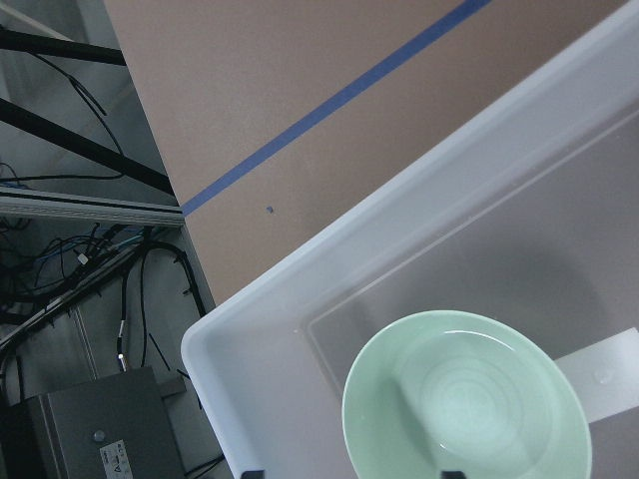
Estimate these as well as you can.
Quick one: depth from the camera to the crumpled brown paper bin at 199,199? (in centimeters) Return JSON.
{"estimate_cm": null}
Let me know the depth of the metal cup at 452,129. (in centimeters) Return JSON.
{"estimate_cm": null}
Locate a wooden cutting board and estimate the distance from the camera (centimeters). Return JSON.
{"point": null, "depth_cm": null}
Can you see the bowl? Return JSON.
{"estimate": true}
